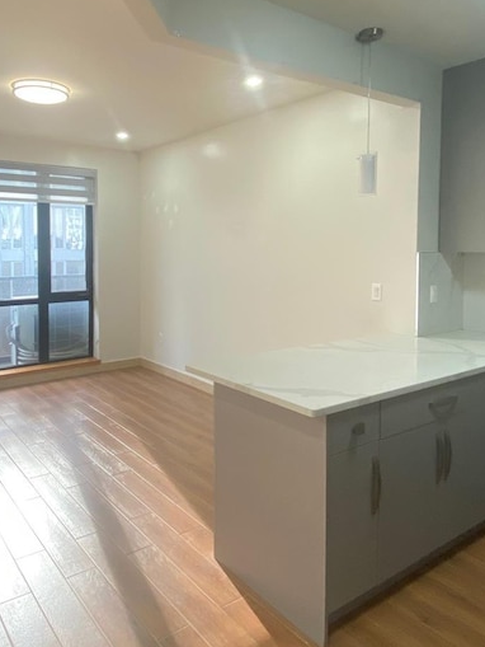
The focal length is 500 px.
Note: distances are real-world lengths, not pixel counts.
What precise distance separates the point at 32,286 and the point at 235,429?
13.2 feet

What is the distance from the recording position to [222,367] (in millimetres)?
2233

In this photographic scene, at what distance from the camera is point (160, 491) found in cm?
305

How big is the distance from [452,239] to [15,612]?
299cm

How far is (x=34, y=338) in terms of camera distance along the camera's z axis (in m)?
5.47

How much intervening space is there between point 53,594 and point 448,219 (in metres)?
2.92

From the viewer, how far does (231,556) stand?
7.63 feet

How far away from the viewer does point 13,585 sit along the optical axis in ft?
7.13

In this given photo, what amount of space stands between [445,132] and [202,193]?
7.77 ft

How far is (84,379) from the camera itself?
5.47 meters

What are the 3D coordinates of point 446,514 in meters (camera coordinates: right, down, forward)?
(0.89, 0.83, 2.47)

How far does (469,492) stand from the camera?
2.58 meters

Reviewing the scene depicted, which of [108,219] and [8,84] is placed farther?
[108,219]

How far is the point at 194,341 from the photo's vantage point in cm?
522

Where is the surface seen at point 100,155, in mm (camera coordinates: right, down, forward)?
(-1612, -1915, 5412)

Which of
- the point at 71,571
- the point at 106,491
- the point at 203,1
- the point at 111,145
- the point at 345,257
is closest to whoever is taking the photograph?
the point at 203,1

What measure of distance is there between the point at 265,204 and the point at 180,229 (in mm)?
1316

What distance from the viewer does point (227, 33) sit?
2030 mm

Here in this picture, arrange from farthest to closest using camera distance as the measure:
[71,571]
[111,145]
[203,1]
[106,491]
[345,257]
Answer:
[111,145]
[345,257]
[106,491]
[71,571]
[203,1]

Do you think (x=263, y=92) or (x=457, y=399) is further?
(x=263, y=92)

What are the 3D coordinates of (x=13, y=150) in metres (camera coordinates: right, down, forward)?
(-2.35, -1.77, 4.77)

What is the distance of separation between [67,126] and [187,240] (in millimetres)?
1612

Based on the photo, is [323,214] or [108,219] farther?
[108,219]
